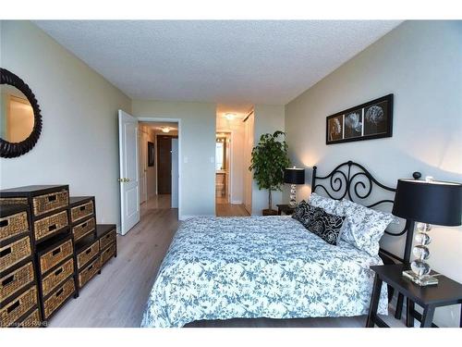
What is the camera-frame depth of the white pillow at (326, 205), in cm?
246.7
